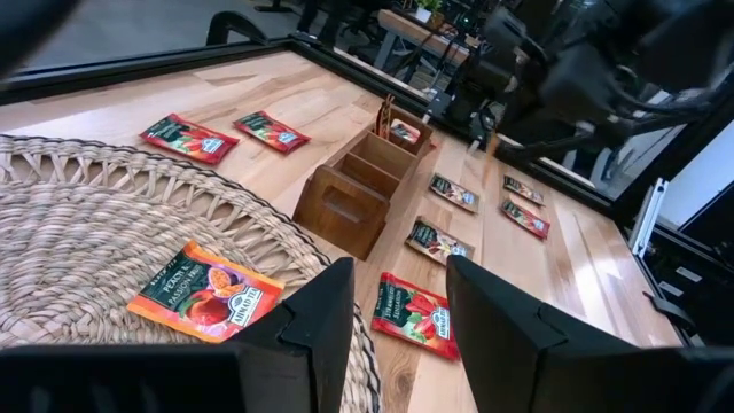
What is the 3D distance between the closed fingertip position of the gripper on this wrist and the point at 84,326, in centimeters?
18.9

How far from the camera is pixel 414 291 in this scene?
0.326 metres

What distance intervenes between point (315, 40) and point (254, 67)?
0.809 ft

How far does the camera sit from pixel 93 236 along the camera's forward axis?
24.0 centimetres

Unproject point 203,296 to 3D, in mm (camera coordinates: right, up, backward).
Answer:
(-104, -55, -233)

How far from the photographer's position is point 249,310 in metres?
0.238

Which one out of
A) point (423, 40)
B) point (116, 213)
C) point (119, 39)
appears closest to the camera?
point (116, 213)

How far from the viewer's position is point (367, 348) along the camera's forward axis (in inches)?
10.22

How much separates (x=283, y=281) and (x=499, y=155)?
0.570 meters

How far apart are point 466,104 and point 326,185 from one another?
0.483 meters

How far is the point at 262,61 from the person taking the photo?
0.632 meters

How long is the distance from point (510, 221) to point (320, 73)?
441 mm

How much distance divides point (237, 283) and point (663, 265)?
81.3cm

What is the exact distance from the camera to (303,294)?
7.8 centimetres

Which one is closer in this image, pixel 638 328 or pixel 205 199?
pixel 205 199

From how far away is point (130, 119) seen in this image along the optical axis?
36.3 cm

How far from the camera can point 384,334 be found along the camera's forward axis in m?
0.281

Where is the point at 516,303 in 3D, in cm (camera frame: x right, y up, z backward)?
(3.0, -1.9, -7.5)

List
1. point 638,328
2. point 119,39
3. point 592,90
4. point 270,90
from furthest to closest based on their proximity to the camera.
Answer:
point 119,39, point 270,90, point 638,328, point 592,90

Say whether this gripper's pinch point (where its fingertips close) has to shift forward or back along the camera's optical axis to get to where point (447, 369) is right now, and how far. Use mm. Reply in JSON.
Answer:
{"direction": "forward", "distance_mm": 168}

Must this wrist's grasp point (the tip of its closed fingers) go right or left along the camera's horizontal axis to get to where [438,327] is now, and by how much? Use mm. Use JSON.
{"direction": "right", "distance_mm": 47}

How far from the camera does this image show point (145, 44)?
2403 millimetres

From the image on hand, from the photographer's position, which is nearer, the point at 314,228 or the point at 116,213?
the point at 116,213

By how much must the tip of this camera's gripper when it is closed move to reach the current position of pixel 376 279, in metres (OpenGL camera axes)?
(-0.004, -0.042, -0.217)

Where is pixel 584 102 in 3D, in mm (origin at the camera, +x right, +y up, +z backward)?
(183, 91, -314)

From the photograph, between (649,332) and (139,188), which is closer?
(139,188)

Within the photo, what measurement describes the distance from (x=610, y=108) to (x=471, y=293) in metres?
0.307
